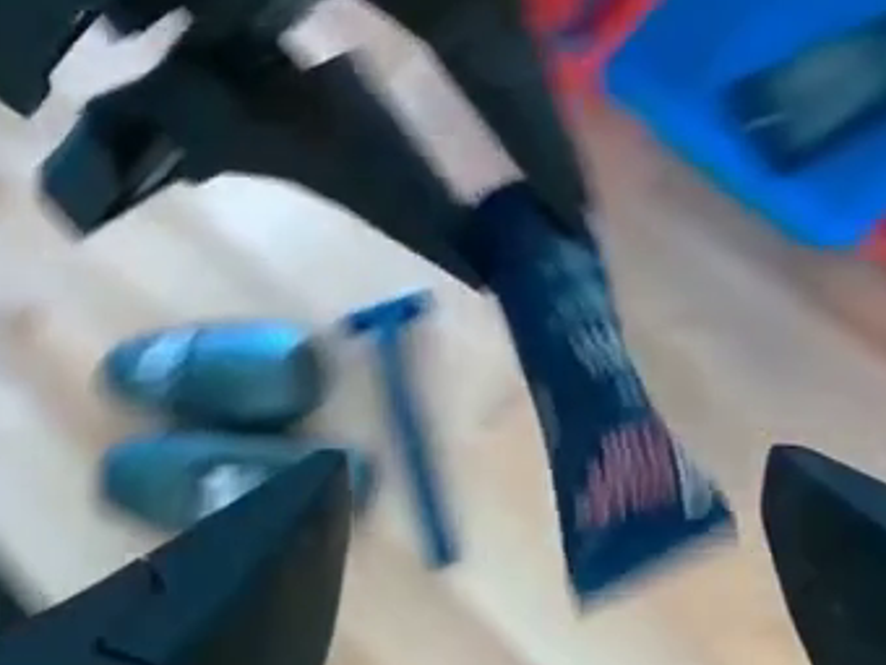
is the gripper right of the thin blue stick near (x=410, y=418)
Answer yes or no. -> yes
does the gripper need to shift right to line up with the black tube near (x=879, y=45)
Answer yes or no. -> yes
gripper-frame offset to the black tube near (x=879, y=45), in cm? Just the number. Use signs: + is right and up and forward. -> 13.5, 5.2, 24.7
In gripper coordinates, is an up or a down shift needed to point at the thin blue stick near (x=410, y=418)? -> down
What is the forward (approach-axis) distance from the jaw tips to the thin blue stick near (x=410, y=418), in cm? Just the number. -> 23.2
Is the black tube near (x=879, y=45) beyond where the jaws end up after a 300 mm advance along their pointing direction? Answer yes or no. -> no
